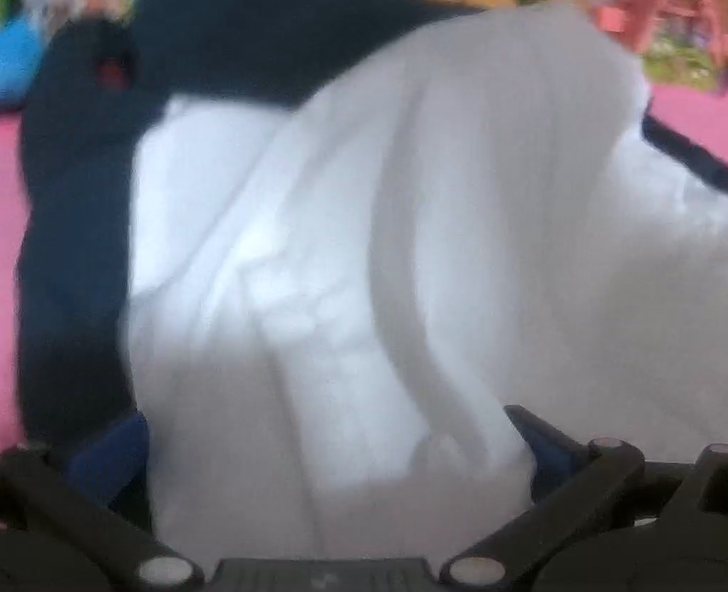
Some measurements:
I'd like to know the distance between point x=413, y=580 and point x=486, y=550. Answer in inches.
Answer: Around 0.5 inches
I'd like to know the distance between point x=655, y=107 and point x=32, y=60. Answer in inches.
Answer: Around 24.1 inches
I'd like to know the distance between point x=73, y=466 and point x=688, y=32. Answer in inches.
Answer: Around 30.3 inches
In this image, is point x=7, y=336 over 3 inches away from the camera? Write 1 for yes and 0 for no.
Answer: 1
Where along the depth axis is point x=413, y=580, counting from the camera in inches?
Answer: Around 2.4 inches
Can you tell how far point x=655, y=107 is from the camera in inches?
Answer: Around 19.2 inches
